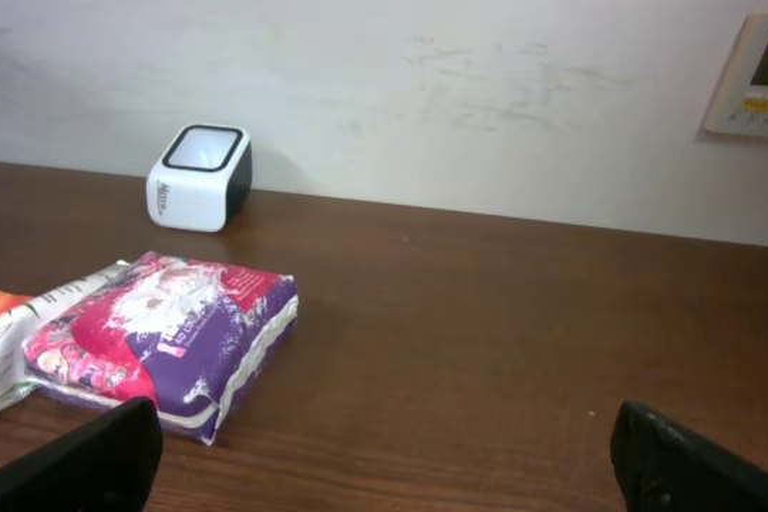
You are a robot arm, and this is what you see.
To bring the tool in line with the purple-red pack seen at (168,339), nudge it left.
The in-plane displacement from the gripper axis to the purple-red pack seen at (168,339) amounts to 0.129 metres to the left and 0.088 metres down.
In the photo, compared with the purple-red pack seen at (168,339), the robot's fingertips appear lower.
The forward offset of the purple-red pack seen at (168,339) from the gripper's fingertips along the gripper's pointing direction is 0.155 metres.
